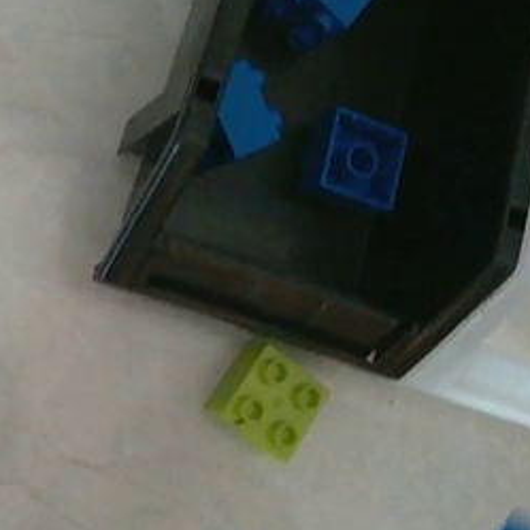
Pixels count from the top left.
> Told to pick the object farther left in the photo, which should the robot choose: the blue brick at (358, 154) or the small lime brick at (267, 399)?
the small lime brick
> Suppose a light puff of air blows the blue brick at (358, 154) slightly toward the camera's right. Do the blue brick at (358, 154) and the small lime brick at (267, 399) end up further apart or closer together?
further apart
